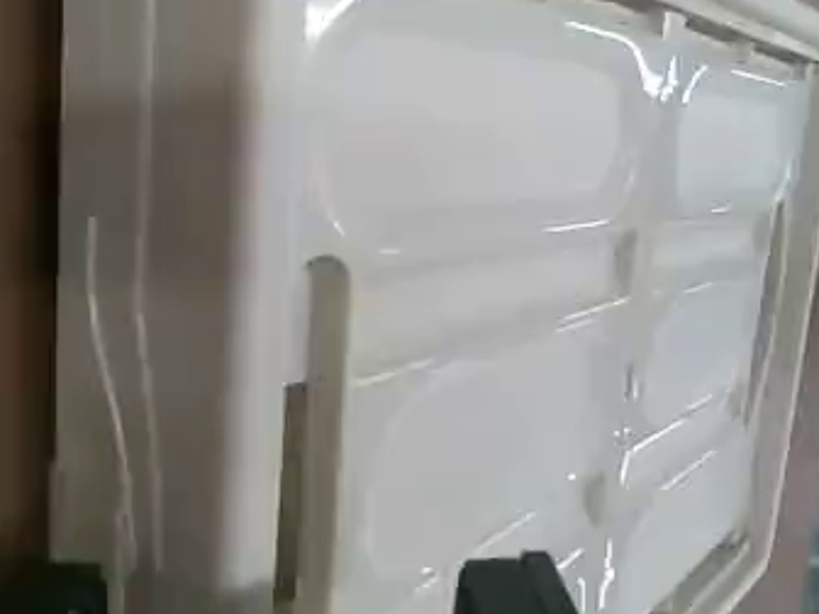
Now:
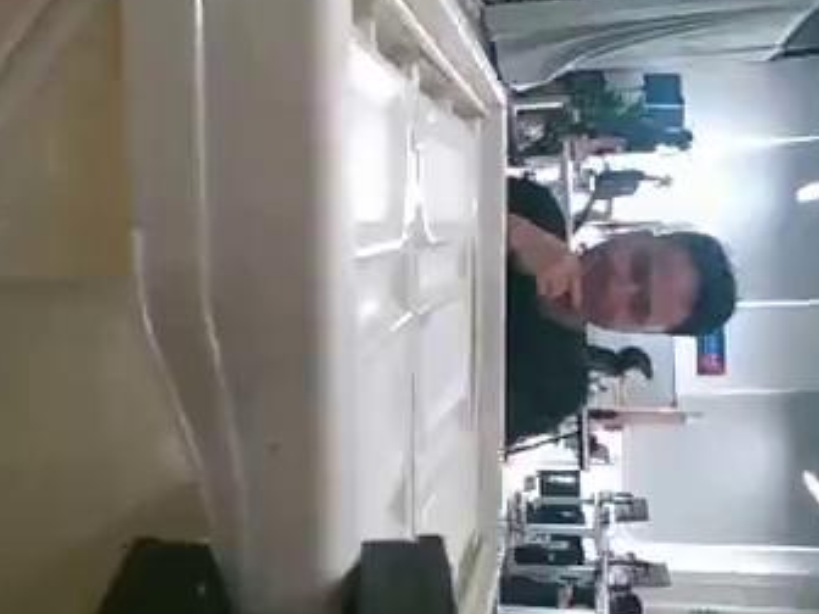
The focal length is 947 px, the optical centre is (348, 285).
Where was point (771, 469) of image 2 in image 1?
out of view
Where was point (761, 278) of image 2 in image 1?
out of view
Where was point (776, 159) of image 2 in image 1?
out of view
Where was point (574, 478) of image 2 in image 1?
out of view
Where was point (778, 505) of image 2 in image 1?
out of view
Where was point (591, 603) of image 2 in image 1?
out of view
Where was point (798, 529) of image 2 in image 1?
out of view
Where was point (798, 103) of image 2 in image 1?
out of view
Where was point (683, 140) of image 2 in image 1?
out of view
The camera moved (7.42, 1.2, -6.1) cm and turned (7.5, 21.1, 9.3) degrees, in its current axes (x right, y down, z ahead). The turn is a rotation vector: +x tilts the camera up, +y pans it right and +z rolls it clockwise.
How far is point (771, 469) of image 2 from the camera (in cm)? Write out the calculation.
Same point in image 1: out of view, so can't triangulate
Depth ≈ 639.0 cm
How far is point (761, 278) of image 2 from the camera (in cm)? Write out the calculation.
Same point in image 1: out of view, so can't triangulate
Depth ≈ 638.4 cm
